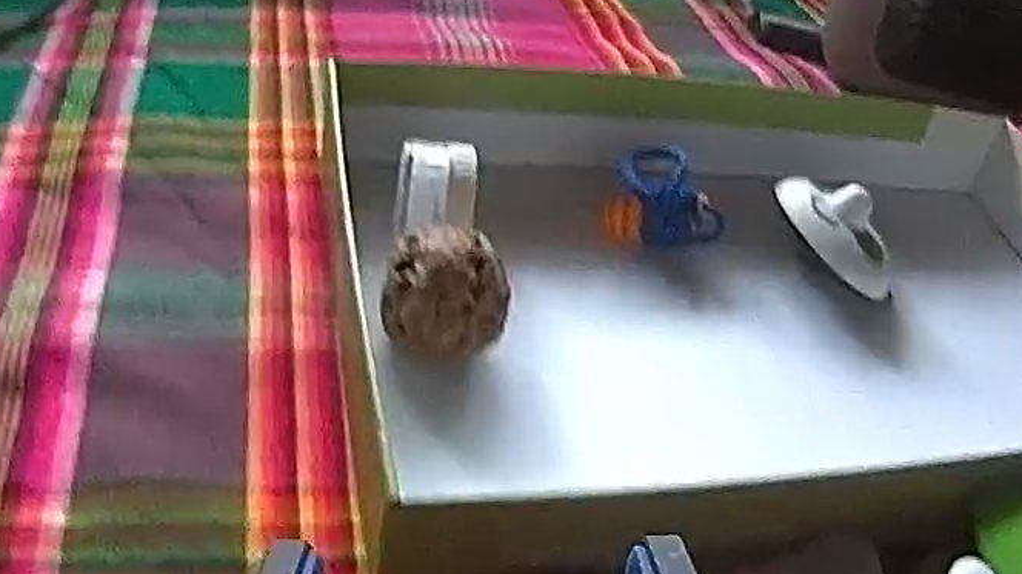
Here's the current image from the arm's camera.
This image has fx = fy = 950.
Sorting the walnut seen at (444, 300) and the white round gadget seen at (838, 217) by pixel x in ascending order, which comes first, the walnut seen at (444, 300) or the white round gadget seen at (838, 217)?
the walnut
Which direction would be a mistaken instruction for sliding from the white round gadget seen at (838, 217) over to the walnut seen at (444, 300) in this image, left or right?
right
